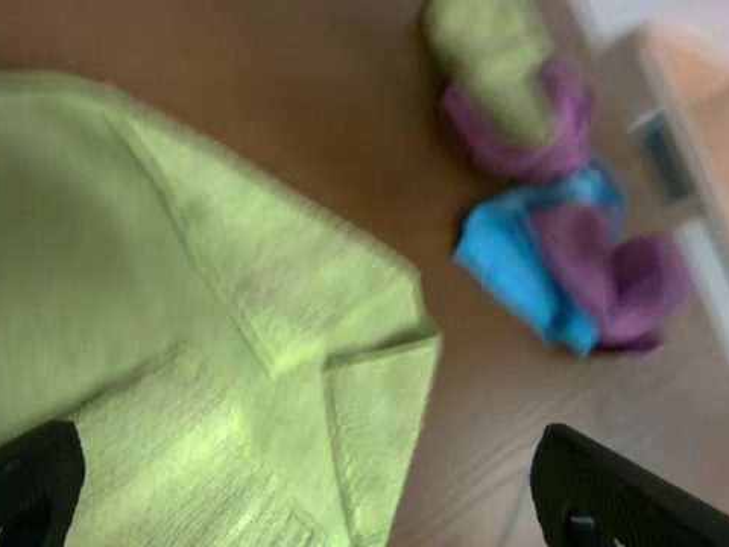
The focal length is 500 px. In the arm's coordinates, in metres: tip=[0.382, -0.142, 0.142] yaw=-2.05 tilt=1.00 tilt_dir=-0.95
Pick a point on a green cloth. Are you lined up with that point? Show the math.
Green cloth: at (72, 271)
Spot straight below the gripper: (93, 461)
Error right in the image: about -0.023 m
Error up in the image: about 0.081 m
Image right, in the arm's axes = (cos(yaw), sin(yaw)) = (cos(-2.05), sin(-2.05)) = (-0.461, -0.887)
Image up, in the arm's axes = (-sin(yaw), cos(yaw)) = (0.887, -0.461)
Move = error right * image right + error up * image up = -0.023 * (-0.461, -0.887) + 0.081 * (0.887, -0.461) = (0.082, -0.017) m
Target = tip + move = (0.382, -0.142) + (0.082, -0.017) = (0.464, -0.159) m
Length of the move = sqrt(0.082^2 + (-0.017)^2) = 0.084 m
Lined up (within 0.02 m)? 0.084 >= 0.02, so no
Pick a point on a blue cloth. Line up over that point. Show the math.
Blue cloth: at (497, 251)
Spot straight below the gripper: (93, 461)
Error right in the image: about 0.306 m
Error up in the image: about 0.181 m
Image right, in the arm's axes = (cos(yaw), sin(yaw)) = (cos(-2.05), sin(-2.05)) = (-0.461, -0.887)
Image up, in the arm's axes = (-sin(yaw), cos(yaw)) = (0.887, -0.461)
Move = error right * image right + error up * image up = 0.306 * (-0.461, -0.887) + 0.181 * (0.887, -0.461) = (0.019, -0.355) m
Target = tip + move = (0.382, -0.142) + (0.019, -0.355) = (0.401, -0.497) m
Length of the move = sqrt(0.019^2 + (-0.355)^2) = 0.356 m
Already lined up (within 0.02 m)? 0.356 >= 0.02, so no
